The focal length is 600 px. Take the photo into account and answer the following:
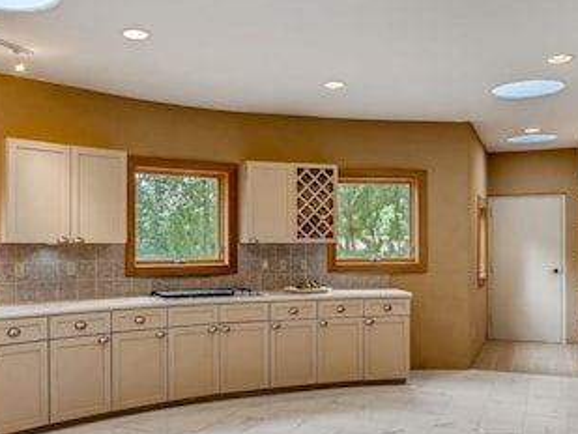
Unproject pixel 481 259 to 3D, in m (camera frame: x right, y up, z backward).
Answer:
(2.32, -0.51, -7.11)

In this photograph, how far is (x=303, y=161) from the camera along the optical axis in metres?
5.87

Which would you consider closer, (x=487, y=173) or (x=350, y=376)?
(x=350, y=376)

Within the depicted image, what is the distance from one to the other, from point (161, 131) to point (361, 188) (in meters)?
2.11

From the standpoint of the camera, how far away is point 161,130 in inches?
208

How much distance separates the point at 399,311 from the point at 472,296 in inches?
49.3

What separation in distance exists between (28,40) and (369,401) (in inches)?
142

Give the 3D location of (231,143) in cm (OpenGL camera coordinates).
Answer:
(-53, 68, -561)

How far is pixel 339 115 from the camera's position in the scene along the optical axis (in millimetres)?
5846

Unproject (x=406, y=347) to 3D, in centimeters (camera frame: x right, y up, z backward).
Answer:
(109, -119, -540)

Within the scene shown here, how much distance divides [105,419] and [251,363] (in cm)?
124

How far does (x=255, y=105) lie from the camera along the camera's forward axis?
17.8 feet

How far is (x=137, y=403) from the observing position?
4473 millimetres

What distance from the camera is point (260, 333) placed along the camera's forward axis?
503 centimetres

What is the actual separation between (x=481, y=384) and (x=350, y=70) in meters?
3.07

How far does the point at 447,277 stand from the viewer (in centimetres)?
604

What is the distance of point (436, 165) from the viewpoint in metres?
6.11

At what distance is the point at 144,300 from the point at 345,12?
2718 millimetres

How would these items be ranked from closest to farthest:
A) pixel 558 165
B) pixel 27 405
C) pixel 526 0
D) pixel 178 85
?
1. pixel 526 0
2. pixel 27 405
3. pixel 178 85
4. pixel 558 165

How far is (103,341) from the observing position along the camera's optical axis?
432cm

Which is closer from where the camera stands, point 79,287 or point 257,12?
point 257,12

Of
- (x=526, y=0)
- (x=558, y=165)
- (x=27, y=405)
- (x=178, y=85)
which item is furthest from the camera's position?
(x=558, y=165)

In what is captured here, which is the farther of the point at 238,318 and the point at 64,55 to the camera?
the point at 238,318
